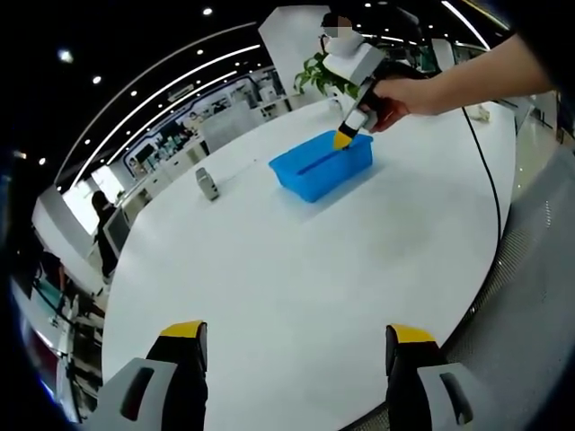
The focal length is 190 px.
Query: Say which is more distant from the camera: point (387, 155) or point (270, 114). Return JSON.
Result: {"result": "point (270, 114)"}
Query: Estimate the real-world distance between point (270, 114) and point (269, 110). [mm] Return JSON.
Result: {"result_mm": 80}
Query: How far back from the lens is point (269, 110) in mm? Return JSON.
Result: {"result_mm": 3152}
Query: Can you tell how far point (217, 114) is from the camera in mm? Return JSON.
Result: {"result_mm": 1299}
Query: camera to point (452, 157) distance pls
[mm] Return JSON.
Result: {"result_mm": 264}
